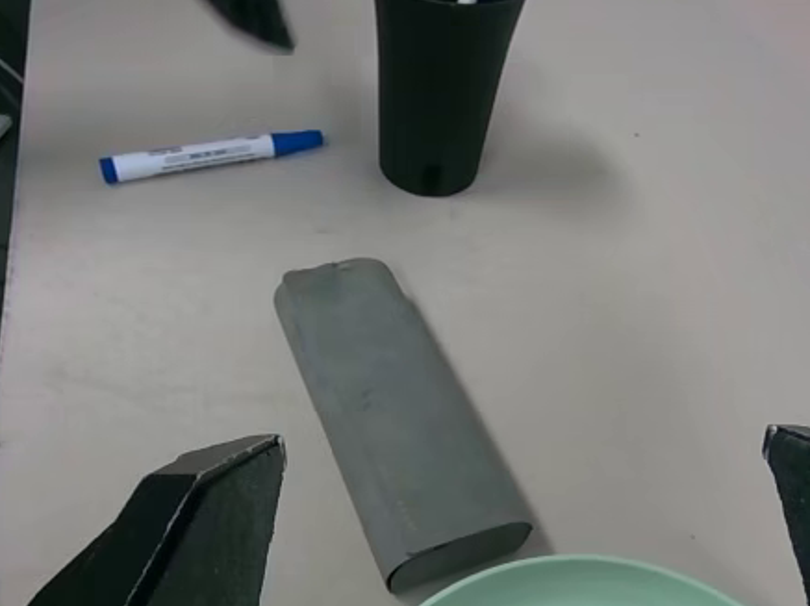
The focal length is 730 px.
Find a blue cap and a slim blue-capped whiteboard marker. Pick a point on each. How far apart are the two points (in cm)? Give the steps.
Blue cap: pixel (288, 141), depth ≈ 39.8 cm
Slim blue-capped whiteboard marker: pixel (126, 167), depth ≈ 36.6 cm
Offset across the image ≈ 7.8 cm
Depth offset = 39.8 − 36.6 = 3.2 cm
Straight-line distance = √(offset across the image² + depth offset²) = √(7.8² + 3.2²) = 8.4 cm
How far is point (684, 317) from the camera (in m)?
0.352
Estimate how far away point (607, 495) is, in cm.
28.1
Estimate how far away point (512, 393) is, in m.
0.308
